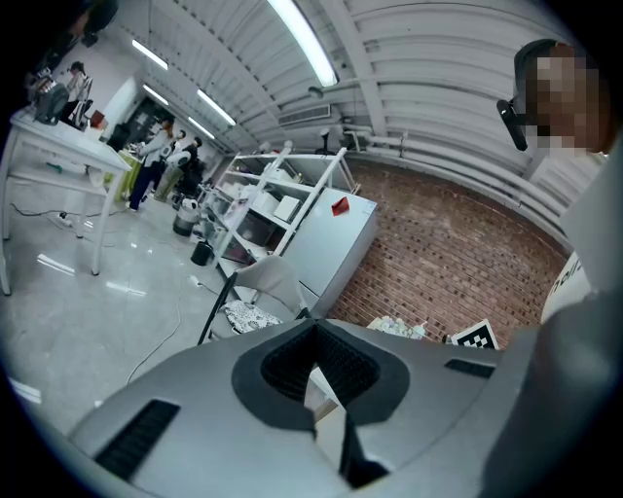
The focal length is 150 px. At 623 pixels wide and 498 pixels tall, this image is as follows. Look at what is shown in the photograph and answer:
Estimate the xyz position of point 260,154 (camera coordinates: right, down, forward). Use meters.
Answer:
(-1.023, -1.812, 2.529)

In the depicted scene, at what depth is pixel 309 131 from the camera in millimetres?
2083

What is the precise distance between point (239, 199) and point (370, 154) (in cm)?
188.7

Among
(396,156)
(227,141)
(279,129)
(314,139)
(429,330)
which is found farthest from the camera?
(227,141)

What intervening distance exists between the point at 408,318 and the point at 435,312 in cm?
27.4

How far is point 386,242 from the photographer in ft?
5.022

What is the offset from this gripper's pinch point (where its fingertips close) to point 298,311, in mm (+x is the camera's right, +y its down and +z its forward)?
(-99, 372, 788)

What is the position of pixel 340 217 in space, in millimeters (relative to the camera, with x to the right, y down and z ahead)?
(228, -236, 1180)

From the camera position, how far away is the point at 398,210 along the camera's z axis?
156.6 centimetres

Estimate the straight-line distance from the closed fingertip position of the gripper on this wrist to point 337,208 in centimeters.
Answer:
117.5

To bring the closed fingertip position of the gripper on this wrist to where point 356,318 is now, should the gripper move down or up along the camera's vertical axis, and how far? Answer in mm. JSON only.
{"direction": "down", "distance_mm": 714}

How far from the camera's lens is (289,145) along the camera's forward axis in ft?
6.473

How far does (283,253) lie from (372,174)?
164.3cm

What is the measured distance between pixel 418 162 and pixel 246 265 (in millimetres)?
2672

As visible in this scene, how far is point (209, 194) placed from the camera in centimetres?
264.5

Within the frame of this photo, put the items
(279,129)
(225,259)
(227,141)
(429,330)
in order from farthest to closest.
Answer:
1. (227,141)
2. (279,129)
3. (225,259)
4. (429,330)

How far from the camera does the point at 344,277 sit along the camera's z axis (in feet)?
4.308

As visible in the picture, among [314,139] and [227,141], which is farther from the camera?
[227,141]

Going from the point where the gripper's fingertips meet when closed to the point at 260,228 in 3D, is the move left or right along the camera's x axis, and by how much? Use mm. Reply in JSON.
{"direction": "left", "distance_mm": 731}

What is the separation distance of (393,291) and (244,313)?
135.1 cm

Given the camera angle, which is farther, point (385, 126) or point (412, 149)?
point (385, 126)

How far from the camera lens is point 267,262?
97.7 centimetres

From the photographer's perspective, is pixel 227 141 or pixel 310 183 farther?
pixel 227 141

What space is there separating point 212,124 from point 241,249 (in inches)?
199.84

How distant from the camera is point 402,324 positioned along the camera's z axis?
712mm

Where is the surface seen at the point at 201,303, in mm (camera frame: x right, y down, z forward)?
(-1015, 530, 1102)

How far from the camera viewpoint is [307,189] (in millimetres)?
1385
